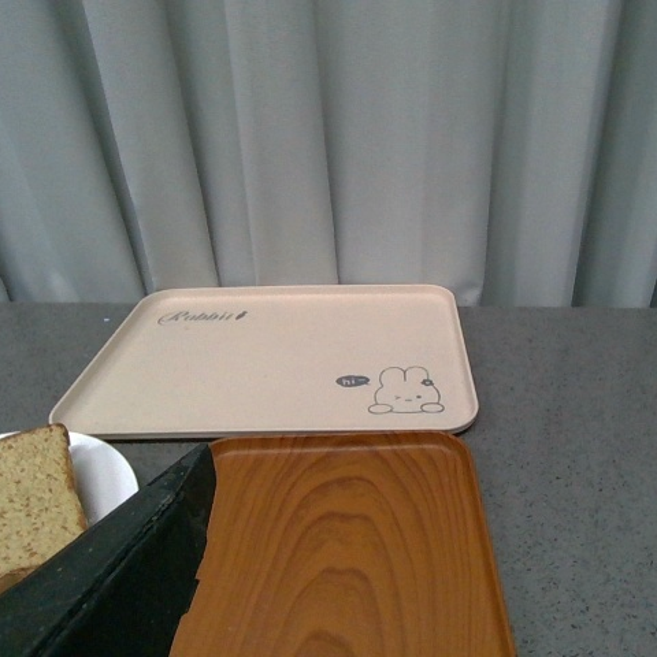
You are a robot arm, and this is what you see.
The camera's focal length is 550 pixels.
Question: For this image, determine the depth of the wood-grain tray at (342, 546). [inches]
Answer: 14.4 inches.

Question: can u tell if the wood-grain tray at (342, 546) is left or right of gripper
Answer: Left.

